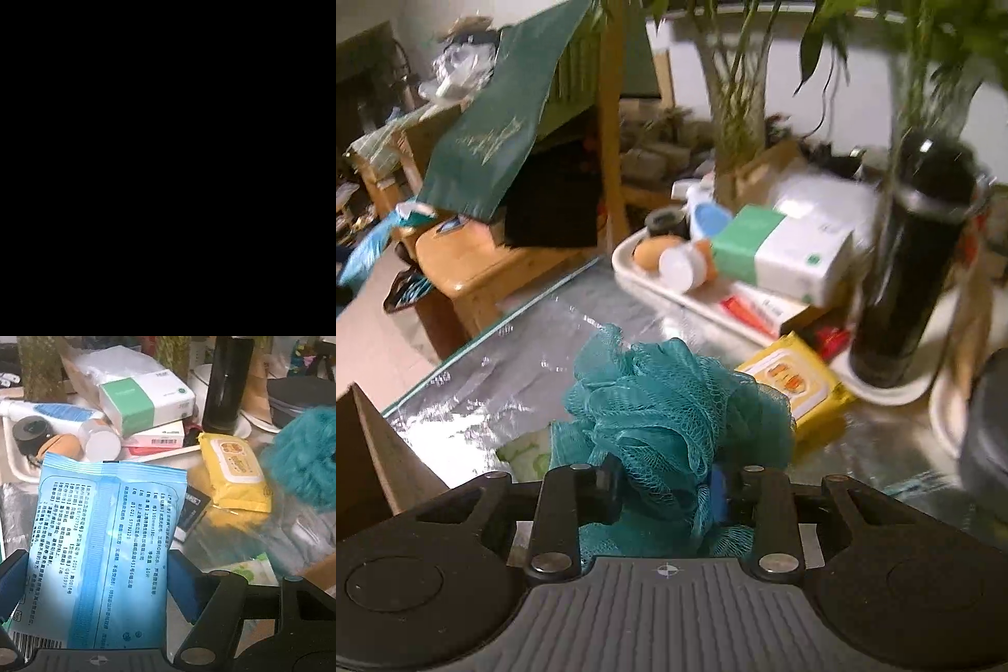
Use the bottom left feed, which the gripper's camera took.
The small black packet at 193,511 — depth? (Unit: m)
0.424 m.
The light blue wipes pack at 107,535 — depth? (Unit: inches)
5.6 in.
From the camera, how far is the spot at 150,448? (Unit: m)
0.529 m.
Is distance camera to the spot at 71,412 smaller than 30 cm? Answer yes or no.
No.
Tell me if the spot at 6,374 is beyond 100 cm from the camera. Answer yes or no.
No.
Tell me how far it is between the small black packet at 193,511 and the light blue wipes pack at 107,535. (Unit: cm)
28.8 cm.
